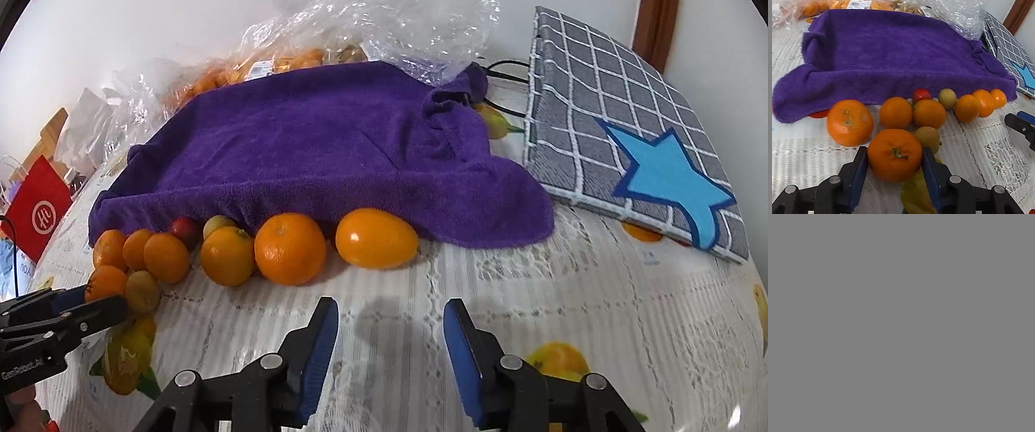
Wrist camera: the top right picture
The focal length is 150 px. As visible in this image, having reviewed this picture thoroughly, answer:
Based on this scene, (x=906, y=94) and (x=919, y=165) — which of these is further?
(x=906, y=94)

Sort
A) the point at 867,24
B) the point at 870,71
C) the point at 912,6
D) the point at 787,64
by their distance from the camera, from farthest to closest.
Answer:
the point at 912,6 > the point at 867,24 > the point at 787,64 > the point at 870,71

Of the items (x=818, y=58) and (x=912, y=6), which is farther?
(x=912, y=6)

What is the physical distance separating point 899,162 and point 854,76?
88 millimetres

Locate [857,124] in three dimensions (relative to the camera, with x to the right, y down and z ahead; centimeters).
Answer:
(-3.6, 1.4, 11.5)

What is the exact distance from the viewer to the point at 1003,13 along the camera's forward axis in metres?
0.490

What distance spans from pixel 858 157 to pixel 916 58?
0.185 m

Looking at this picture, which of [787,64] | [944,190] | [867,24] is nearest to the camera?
[944,190]

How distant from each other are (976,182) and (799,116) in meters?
0.194

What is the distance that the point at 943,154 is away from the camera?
150 mm

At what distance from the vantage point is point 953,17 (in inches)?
12.97

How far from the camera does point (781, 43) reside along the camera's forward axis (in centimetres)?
19.1

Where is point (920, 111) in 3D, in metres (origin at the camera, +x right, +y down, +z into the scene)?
(0.016, 0.004, 0.145)

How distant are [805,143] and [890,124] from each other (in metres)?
0.081

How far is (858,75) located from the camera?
0.137 metres

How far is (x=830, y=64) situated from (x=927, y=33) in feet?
0.752

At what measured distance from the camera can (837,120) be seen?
0.369 feet

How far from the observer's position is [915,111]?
14.8 centimetres

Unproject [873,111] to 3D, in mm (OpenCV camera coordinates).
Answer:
(-31, 4, 160)

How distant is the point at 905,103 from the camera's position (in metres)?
0.145

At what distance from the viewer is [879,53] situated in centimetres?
21.9
